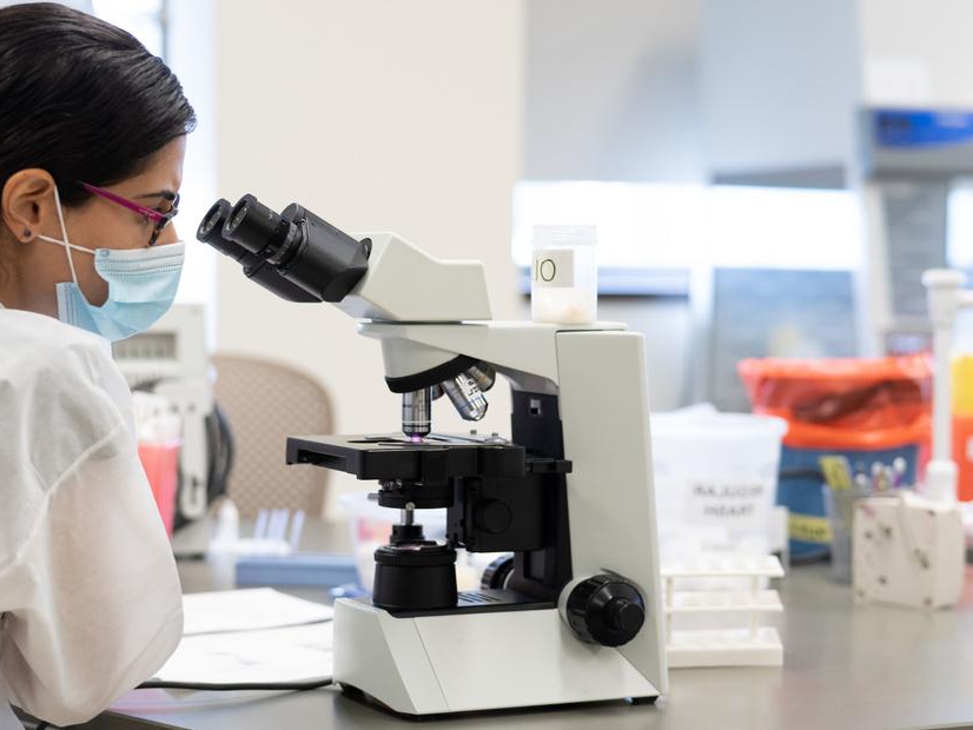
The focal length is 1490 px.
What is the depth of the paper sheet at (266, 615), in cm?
163.5
